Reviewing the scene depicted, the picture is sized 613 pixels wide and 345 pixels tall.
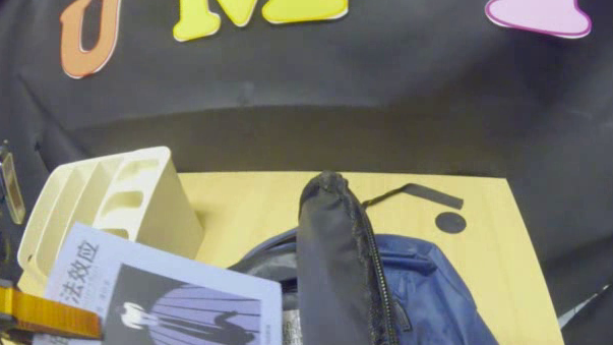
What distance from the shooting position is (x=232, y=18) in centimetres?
56.7

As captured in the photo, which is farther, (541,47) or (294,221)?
(294,221)

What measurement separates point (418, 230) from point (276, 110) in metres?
0.381

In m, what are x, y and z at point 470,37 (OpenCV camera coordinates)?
(0.238, -0.267, 0.462)

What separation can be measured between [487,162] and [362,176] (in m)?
0.267

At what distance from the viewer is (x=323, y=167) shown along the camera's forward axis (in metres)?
0.746

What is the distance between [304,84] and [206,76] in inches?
8.41

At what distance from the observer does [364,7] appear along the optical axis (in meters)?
0.492

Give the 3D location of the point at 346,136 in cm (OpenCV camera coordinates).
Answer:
(7.7, -8.2, 66.8)

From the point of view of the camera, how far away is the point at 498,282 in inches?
17.09

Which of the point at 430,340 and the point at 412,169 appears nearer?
the point at 430,340

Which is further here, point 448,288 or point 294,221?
point 294,221

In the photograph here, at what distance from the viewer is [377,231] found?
1.901 feet

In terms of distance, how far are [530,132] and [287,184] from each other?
0.512 metres

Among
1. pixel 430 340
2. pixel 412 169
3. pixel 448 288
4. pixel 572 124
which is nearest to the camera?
pixel 430 340

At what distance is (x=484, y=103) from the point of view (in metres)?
0.527

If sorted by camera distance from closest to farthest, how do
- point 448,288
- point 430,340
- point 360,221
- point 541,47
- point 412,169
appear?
point 360,221 < point 430,340 < point 448,288 < point 541,47 < point 412,169

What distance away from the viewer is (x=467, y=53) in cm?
48.1

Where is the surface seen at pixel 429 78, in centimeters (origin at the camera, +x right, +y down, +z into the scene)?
(19.7, -19.2, 53.4)

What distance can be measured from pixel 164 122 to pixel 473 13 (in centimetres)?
67.8

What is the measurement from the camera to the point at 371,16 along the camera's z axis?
49.8 cm

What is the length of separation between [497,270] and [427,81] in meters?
0.384

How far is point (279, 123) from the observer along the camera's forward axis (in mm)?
684
